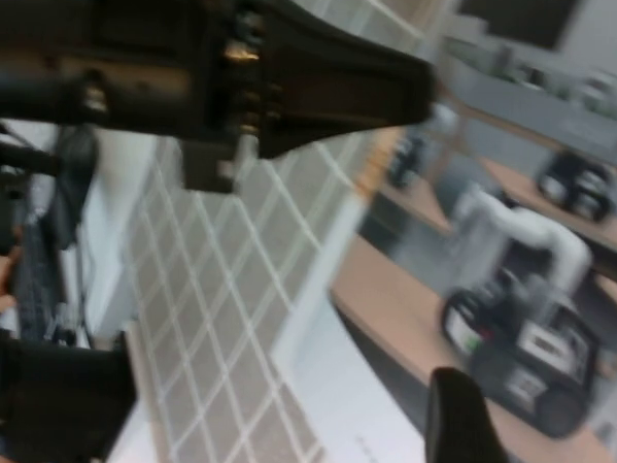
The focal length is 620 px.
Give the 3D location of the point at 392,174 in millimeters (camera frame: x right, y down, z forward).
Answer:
(37, -25, 277)

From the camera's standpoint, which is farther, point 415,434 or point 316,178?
point 316,178

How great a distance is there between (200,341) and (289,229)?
0.407 ft

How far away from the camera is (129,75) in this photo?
0.694 feet

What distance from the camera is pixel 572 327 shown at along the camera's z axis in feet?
0.628

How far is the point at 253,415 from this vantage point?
351 mm

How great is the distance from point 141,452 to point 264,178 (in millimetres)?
236

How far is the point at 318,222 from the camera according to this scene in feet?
1.076

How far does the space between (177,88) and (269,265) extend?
166 mm

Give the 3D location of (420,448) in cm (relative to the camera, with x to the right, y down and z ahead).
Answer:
(4.2, 8.1, 23.3)

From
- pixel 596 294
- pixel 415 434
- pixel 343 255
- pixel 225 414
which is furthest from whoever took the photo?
pixel 225 414

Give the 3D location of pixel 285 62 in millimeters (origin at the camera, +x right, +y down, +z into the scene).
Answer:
(-8, -61, 227)

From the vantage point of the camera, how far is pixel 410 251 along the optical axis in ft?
0.845

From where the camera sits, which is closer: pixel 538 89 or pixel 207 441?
pixel 538 89

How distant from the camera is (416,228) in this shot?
10.10 inches

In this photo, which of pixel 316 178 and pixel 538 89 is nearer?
pixel 538 89

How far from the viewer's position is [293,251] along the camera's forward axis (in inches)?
13.60

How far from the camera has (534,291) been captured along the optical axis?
0.204 meters

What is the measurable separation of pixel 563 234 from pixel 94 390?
1.354 feet

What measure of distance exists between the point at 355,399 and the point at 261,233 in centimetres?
14.1

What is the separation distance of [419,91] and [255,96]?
2.53 inches

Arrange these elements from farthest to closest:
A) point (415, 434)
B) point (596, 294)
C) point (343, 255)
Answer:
point (343, 255) → point (415, 434) → point (596, 294)

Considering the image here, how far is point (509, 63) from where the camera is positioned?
0.234m
